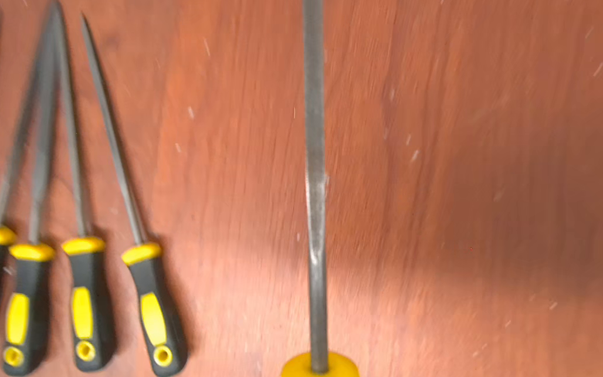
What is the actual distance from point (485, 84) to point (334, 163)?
8.6 centimetres

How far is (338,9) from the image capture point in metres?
0.201

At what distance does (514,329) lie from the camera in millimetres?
195

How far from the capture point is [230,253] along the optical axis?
20.7cm

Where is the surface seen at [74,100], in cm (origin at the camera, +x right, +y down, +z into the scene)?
(-11.7, -4.2, 21.4)

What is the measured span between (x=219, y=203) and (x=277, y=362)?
8.2 centimetres

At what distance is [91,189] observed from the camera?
213 millimetres

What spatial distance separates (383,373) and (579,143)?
0.149 m

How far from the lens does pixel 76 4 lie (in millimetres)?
213

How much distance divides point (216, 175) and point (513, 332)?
17.1 cm

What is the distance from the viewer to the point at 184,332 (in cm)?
20.9

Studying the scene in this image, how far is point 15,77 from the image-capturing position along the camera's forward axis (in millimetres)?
217

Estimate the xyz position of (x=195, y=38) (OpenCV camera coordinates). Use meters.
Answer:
(-0.054, -0.072, 0.208)

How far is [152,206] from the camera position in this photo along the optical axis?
211mm

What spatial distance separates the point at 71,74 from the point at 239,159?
9.6 cm

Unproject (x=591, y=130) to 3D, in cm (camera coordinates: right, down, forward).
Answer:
(14.8, -2.8, 19.2)

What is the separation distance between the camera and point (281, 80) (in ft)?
0.670

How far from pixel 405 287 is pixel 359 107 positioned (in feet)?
0.293
